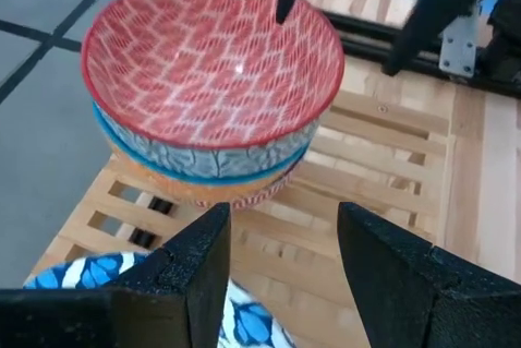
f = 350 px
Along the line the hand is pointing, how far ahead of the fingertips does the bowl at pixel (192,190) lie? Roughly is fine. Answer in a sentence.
In the gripper's forward direction, the gap from the tips to the bowl at pixel (192,190) measures 71 millimeters.
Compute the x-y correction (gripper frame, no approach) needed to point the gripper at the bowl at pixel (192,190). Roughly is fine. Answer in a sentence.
To line the gripper up with the bowl at pixel (192,190) in its own frame, it should move 42 millimeters to the left and 23 millimeters down.
